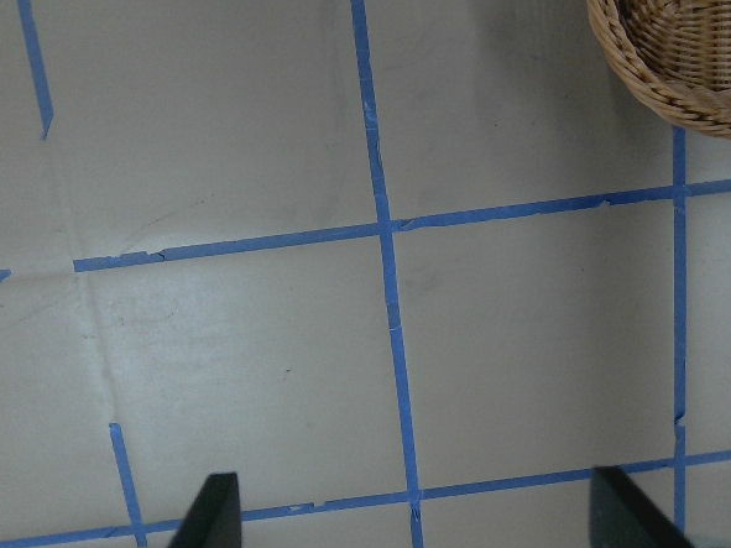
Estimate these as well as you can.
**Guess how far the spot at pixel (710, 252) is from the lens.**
About 46.7 cm

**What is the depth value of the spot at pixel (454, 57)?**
About 43.1 cm

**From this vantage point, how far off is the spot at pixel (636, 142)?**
About 44.7 cm

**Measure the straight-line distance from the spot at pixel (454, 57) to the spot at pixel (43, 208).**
About 33.6 cm

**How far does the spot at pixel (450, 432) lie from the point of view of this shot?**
About 49.5 cm

